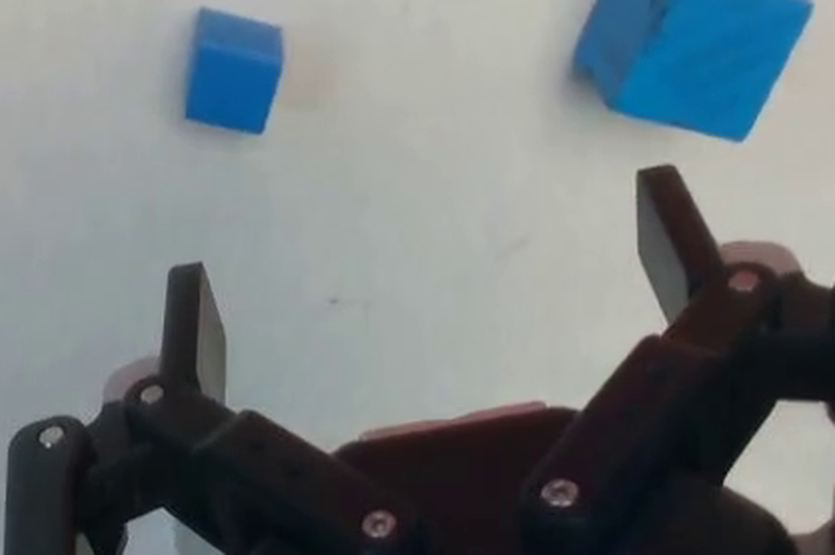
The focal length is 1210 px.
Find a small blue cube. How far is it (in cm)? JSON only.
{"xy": [234, 68], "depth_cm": 40.7}
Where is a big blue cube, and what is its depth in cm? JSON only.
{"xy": [694, 26], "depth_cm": 38.3}
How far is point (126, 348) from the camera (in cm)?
51.0
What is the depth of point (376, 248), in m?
0.484
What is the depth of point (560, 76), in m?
0.442
